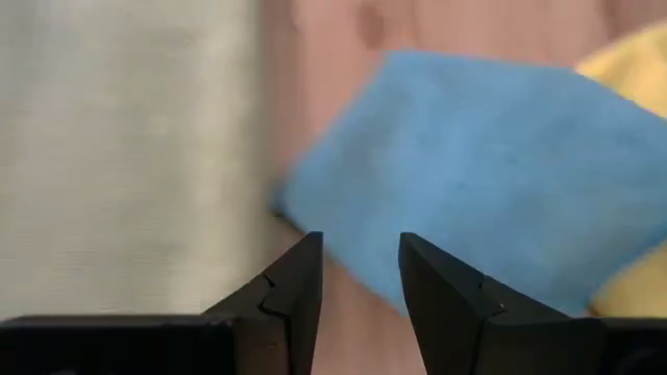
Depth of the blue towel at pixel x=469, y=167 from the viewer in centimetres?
17.0 cm.

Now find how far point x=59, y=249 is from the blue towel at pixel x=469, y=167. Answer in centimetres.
20.6 cm.

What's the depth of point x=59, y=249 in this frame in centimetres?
16.2 cm.

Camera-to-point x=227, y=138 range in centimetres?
18.3 cm.

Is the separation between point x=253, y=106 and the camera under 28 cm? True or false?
True.

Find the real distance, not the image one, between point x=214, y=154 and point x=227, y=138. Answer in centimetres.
1.2 cm.

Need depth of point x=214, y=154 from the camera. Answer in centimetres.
18.0 cm.

